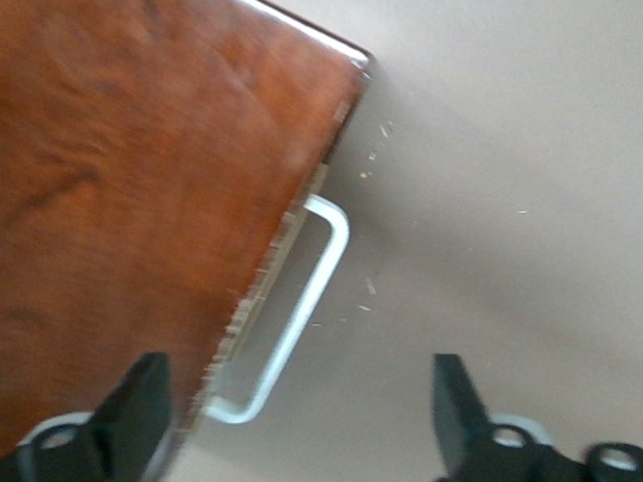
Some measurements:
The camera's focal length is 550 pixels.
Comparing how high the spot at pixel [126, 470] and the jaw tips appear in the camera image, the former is lower.
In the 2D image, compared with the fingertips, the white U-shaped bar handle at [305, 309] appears higher.
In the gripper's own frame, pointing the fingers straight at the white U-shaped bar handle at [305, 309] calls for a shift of 19 mm to the left and 93 mm down.
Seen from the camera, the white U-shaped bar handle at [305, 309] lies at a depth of 506 mm.
